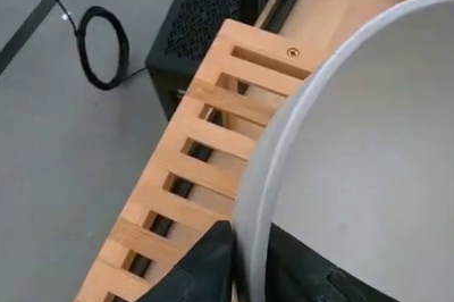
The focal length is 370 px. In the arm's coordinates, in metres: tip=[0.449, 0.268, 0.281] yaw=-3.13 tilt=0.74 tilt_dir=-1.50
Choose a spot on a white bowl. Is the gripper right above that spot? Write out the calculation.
White bowl: pixel (411, 172)
Spot straight below the gripper: (250, 240)
Error right in the picture ≈ 0.070 m
Error up in the picture ≈ 0.036 m
Picture right, in the arm's axes = (cos(yaw), sin(yaw)) = (cos(-3.13), sin(-3.13)) = (-1.000, -0.012)
Picture up, in the arm's axes = (-sin(yaw), cos(yaw)) = (0.012, -1.000)
Move = error right * picture right + error up * picture up = 0.070 * (-1.000, -0.012) + 0.036 * (0.012, -1.000) = (-0.070, -0.037) m
New position = tip + move = (0.449, 0.268) + (-0.070, -0.037) = (0.379, 0.231) m
Length of the move = sqrt((-0.070)^2 + (-0.037)^2) = 0.079 m
Lined up (within 0.02 m)? 0.079 >= 0.02, so no
